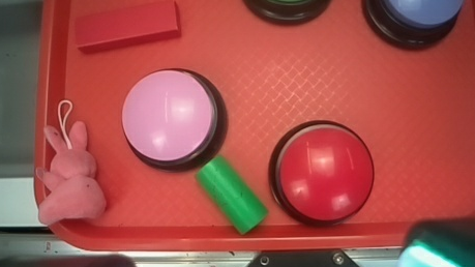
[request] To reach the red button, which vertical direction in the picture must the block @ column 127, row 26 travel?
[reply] Down.
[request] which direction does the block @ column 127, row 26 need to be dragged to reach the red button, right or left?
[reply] Right.
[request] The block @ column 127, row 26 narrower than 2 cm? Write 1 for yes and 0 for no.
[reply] 0
